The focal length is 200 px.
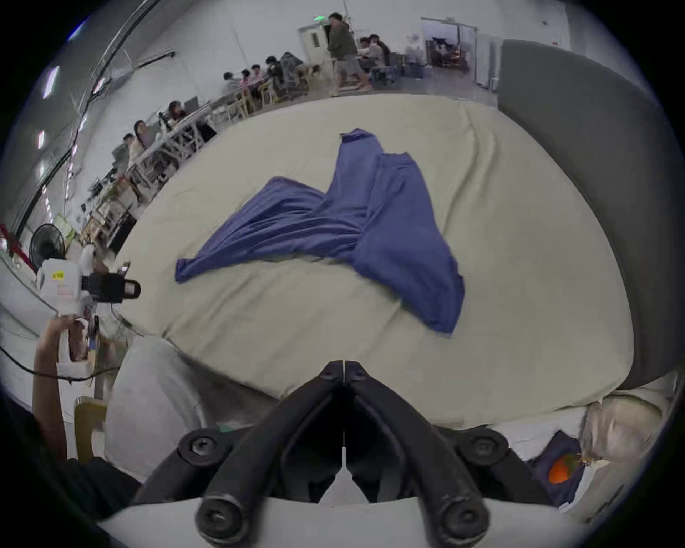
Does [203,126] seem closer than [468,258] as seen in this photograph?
No

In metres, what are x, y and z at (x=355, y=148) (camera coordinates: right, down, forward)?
(0.036, -0.358, 0.505)

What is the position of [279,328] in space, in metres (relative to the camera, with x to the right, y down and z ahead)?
(-0.094, 0.081, 0.287)

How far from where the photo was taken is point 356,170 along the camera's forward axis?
0.44 metres

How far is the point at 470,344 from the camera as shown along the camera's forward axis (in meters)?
0.23

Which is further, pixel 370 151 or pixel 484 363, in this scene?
pixel 370 151

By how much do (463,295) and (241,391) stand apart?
361mm

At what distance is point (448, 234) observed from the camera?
1.047 feet

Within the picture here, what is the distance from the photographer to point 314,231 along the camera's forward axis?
33.4cm

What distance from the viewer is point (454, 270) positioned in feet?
0.87

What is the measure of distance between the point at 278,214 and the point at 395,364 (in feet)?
1.18

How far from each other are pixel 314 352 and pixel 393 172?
39.6 cm

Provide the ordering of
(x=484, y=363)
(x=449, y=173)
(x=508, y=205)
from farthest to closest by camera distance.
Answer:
(x=449, y=173)
(x=508, y=205)
(x=484, y=363)

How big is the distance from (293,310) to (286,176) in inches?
15.12

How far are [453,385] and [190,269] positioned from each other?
1.777ft

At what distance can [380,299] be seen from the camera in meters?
0.28

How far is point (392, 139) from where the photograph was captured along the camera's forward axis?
1.694 feet

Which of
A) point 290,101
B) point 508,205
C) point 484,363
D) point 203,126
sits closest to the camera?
point 484,363

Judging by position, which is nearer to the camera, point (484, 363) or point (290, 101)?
point (484, 363)

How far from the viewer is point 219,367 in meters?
0.27

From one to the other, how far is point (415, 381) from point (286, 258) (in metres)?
0.28

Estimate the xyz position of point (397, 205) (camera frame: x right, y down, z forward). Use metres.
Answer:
(0.100, -0.125, 0.346)

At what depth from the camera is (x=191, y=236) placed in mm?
459
